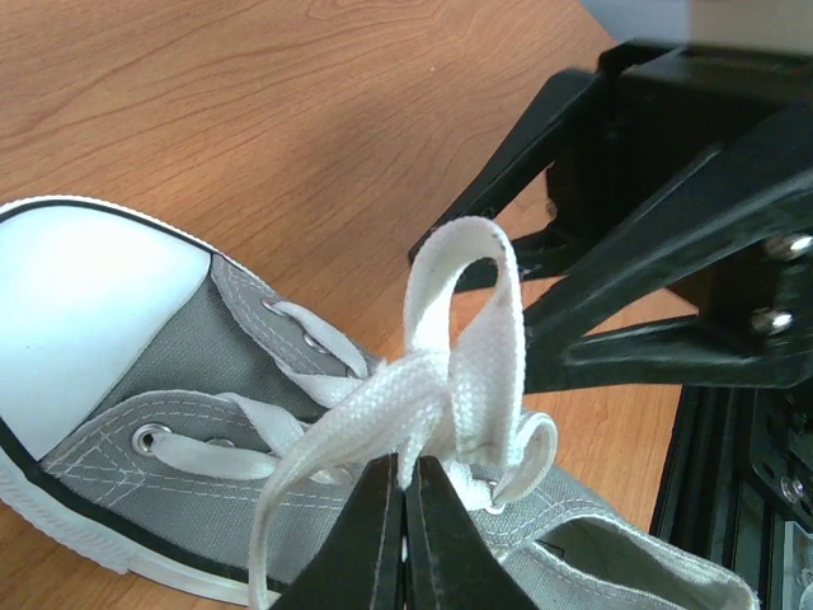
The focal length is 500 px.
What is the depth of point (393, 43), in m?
0.307
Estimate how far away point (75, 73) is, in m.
0.196
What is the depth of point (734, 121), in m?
0.115
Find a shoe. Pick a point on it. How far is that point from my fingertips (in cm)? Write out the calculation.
Where the fingertips would meet: at (405, 486), depth: about 9.5 cm
Shoe: at (150, 355), depth: about 12.7 cm
Forward = object depth - fingertip depth = 12.7 - 9.5 = 3.2 cm
Right of the fingertips: about -6.6 cm
Down from the fingertips: about -2.2 cm
Straight-line distance = sqrt(forward^2 + right^2 + down^2) = sqrt(3.2^2 + (-6.6)^2 + (-2.2)^2) = 7.7 cm
